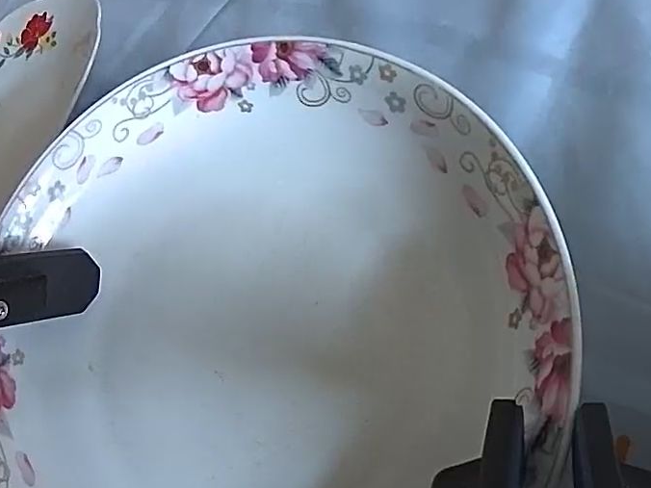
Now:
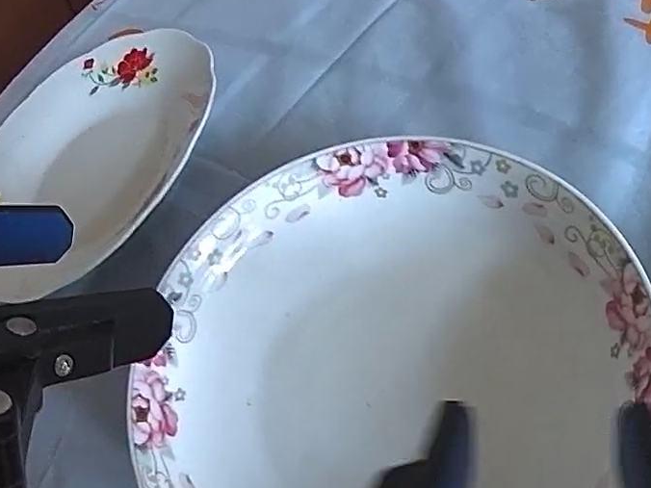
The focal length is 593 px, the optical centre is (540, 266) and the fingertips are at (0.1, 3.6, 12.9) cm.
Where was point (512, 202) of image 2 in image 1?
[398, 119]
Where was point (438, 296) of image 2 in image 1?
[315, 239]
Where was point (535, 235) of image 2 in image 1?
[425, 161]
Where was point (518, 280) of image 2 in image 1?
[403, 217]
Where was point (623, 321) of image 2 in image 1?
[526, 280]
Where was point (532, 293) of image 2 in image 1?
[419, 234]
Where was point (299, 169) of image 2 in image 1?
[151, 81]
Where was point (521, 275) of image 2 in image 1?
[407, 211]
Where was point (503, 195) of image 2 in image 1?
[387, 110]
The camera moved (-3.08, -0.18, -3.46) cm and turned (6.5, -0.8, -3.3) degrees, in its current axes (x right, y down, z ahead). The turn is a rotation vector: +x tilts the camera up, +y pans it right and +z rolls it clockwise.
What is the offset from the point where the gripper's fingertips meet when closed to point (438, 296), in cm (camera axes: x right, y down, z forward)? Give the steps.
Same point in image 1: (315, 239)
Lens distortion: too large to triangulate
Depth ~ 21.3 cm
Right of the camera = (x - centre x) * depth / focal length = (438 - 540) * 21.3 / 593 = -3.7 cm
Down from the camera = (y - centre y) * depth / focal length = (296 - 266) * 21.3 / 593 = 1.1 cm
From the fingertips = (right, down, depth) - fingertips = (-3.7, 1.1, 21.3) - (0.1, 3.6, 12.9) = (-3.8, -2.5, 8.4) cm
Between the fingers? no
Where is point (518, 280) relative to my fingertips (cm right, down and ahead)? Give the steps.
Same point in image 1: (403, 217)
Lens distortion: small
Corrected for the turn = (403, 217) rotated by (-6.5, 0.8, 3.3) degrees = (413, 277)
Disparity in x = 413 - 518 = -105 px
Pixels from centre = 413 - 540 = -127 px
Depth = (focal length * move right - pixels from centre * move ahead) / disparity = (593 * (-3.08) - (-127) * (-3.46)) / (-105) = (-1826.44 - 439.42) / (-105) = -2265.86 / (-105) = 21.6 cm
Right of the camera = (x - centre x) * depth / focal length = (518 - 540) * 21.6 / 593 = -0.8 cm
Down from the camera = (y - centre y) * depth / focal length = (280 - 266) * 21.6 / 593 = 0.5 cm
From the fingertips = (right, down, depth) - fingertips = (-0.8, 0.5, 21.6) - (0.1, 3.6, 12.9) = (-0.9, -3.1, 8.7) cm
Between the fingers? no
